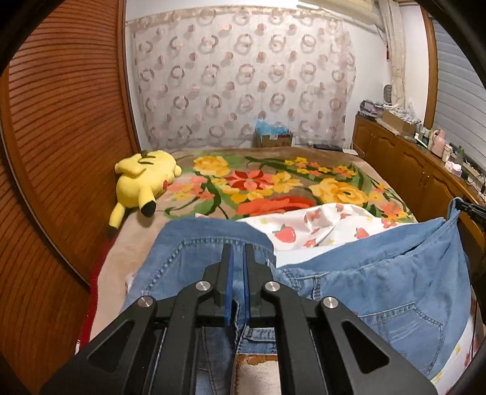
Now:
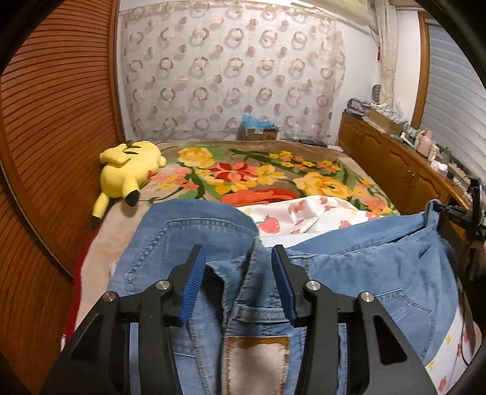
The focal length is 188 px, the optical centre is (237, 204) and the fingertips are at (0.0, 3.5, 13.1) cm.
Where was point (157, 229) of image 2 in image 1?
[172, 247]
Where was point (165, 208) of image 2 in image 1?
[181, 225]
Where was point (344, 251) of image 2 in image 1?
[358, 266]
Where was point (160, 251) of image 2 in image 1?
[175, 269]
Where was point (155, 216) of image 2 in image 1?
[170, 234]
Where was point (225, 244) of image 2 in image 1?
[238, 263]
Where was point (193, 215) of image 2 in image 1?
[207, 234]
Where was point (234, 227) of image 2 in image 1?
[248, 245]
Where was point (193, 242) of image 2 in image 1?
[208, 261]
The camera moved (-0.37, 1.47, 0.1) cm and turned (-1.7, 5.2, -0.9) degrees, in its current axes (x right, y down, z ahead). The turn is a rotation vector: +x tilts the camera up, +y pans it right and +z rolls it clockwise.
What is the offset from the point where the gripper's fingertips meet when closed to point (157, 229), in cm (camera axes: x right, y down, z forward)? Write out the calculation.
Match in image 1: (172, 247)
Lens distortion: too large to triangulate
Estimated depth ≈ 20.1 cm
Right of the camera ≈ -9.2 cm
Down from the camera ≈ 2.9 cm
From the fingertips = (right, down, depth) - fingertips = (-9.2, 2.9, 20.1) - (0.0, 3.5, 13.1) = (-9.2, -0.6, 7.0) cm
If I closed now, would that point be between the fingertips? no
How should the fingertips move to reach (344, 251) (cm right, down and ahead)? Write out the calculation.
Match in image 1: (358, 266)
Lens distortion: too large to triangulate
Estimated depth ≈ 22.4 cm
Right of the camera ≈ 14.9 cm
Down from the camera ≈ 6.6 cm
From the fingertips = (right, down, depth) - fingertips = (14.9, 6.6, 22.4) - (0.0, 3.5, 13.1) = (14.9, 3.1, 9.3) cm
If I closed now, would that point be between the fingertips? no
